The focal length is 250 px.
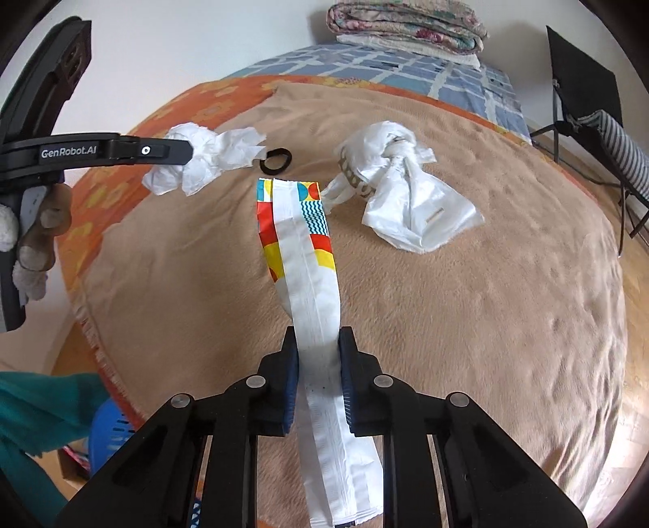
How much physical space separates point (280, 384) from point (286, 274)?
5.7 centimetres

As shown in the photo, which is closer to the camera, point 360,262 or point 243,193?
point 360,262

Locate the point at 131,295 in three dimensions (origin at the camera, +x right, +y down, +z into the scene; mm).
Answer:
(-180, 24, 189)

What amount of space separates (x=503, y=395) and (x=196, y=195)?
336 millimetres

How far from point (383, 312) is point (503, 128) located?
464 millimetres

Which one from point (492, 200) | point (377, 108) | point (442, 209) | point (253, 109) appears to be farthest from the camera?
point (253, 109)

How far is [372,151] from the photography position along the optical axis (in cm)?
16.0

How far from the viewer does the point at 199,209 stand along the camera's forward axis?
0.23 m

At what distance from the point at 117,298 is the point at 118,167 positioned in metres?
0.38

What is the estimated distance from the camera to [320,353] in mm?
103

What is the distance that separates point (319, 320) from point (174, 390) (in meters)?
0.13

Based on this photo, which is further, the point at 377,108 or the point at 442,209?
the point at 377,108

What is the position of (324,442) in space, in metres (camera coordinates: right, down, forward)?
(0.002, 0.076, 0.091)

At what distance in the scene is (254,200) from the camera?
0.22m

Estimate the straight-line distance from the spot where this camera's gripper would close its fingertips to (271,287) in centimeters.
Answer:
6.6

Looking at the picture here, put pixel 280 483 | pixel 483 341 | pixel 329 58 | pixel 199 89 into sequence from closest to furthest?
pixel 280 483 < pixel 483 341 < pixel 199 89 < pixel 329 58

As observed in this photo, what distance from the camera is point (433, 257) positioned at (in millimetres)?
181

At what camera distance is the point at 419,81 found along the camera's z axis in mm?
477

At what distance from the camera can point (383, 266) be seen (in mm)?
181

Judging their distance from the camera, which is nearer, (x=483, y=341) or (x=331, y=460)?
(x=331, y=460)

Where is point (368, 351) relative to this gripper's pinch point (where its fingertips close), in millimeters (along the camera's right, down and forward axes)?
(30, 15, 22)

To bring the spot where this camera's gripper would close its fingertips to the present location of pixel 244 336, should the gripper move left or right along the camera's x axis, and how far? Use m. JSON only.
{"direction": "left", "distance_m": 0.053}

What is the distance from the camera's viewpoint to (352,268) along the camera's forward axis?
0.598 ft

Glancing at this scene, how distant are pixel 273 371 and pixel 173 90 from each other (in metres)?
0.92

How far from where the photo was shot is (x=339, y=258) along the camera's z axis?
7.35 inches

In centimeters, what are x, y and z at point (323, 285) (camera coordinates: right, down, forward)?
(0.2, 0.8, 12.0)

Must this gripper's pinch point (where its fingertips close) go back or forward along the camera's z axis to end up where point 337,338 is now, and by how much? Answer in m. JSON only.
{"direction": "back", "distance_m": 0.022}
